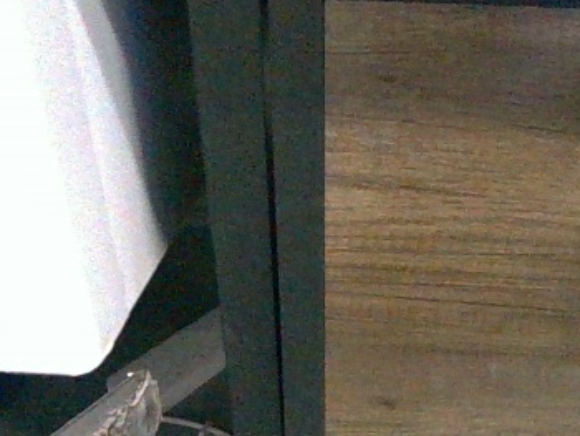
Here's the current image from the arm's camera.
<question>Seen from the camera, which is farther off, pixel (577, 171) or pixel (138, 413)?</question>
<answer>pixel (577, 171)</answer>
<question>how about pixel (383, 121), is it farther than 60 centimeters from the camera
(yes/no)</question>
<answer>no</answer>
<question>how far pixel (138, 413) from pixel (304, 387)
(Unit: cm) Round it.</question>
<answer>37 centimeters</answer>
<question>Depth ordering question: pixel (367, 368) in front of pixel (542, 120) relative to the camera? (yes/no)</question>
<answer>no</answer>
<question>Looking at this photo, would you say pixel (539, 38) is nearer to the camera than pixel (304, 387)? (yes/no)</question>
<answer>yes</answer>
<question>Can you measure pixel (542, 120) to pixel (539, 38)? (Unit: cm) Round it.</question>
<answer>4 centimeters</answer>
